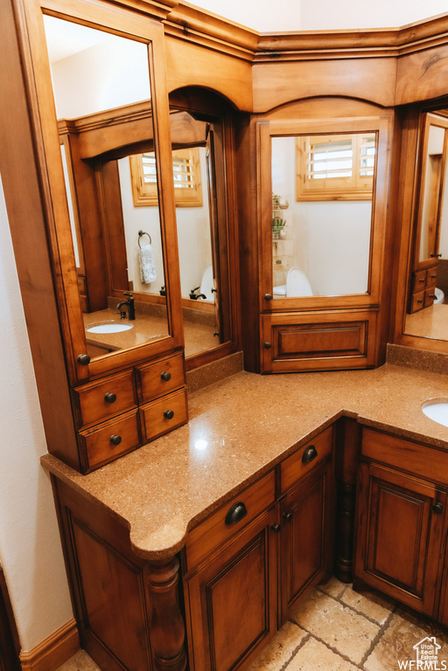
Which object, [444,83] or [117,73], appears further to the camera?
[444,83]

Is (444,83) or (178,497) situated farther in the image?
(444,83)

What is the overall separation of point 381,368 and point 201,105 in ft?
4.76

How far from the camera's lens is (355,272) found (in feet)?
6.68

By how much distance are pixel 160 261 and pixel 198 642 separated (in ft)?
3.91

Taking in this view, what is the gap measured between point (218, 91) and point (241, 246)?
0.65 metres

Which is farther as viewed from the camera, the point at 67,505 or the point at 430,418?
the point at 430,418

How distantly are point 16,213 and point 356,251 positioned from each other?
144cm

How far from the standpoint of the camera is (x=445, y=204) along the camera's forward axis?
1.96 m

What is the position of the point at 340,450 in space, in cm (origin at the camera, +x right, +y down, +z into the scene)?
(49, 48, 181)

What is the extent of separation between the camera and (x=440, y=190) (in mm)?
1961

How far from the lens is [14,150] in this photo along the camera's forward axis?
1169 millimetres

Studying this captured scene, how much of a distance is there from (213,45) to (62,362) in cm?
129

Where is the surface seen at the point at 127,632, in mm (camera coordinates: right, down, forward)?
(-313, 963, 1408)

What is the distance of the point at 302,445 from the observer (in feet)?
5.01

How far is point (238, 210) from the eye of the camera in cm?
201

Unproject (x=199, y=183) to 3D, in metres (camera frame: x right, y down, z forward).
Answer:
(-0.11, -0.65, 1.87)

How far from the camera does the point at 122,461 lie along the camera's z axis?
1418 mm

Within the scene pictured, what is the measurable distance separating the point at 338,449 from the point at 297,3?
86.0 inches

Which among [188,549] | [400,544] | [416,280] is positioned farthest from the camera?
[416,280]

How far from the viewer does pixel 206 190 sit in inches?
75.0

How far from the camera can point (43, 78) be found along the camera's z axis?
1.08 meters

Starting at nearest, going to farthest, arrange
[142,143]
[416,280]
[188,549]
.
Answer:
[188,549], [142,143], [416,280]
